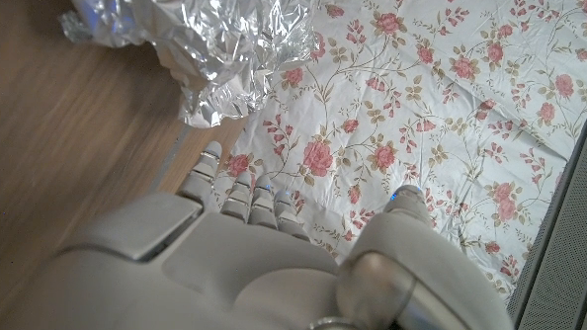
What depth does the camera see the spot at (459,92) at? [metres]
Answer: ~0.632 metres
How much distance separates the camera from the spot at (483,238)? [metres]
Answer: ~0.615 metres
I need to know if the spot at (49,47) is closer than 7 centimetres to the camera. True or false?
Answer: false
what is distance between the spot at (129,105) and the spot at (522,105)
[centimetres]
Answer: ~91.9 centimetres
